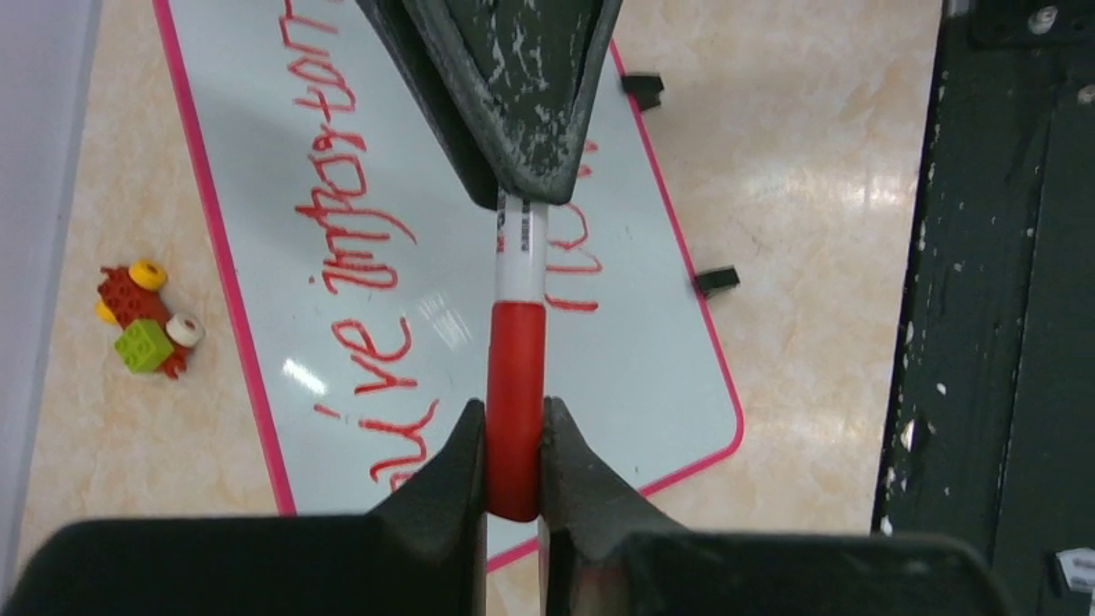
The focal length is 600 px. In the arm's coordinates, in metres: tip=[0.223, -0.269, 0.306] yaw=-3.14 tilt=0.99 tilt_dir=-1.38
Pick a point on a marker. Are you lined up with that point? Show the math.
Marker: pixel (514, 425)
Where the gripper would land if lowered vertically: (613, 397)
Error right in the image ≈ 0.008 m, after correcting for the viewing angle (in raw pixels, the point is left of the landing spot)
Error up in the image ≈ -0.001 m
Image right, in the arm's axes = (cos(yaw), sin(yaw)) = (cos(-3.14), sin(-3.14)) = (-1.000, -0.002)
Image up, in the arm's axes = (-sin(yaw), cos(yaw)) = (0.002, -1.000)
Move = error right × image right + error up × image up = 0.008 × (-1.000, -0.002) + (-0.001) × (0.002, -1.000) = (-0.008, 0.001) m
New position = tip + move = (0.223, -0.269) + (-0.008, 0.001) = (0.215, -0.268) m
Length of the move = √((-0.008)² + 0.001²) = 0.008 m
Lined up (within 0.02 m)? 0.008 < 0.02, so yes
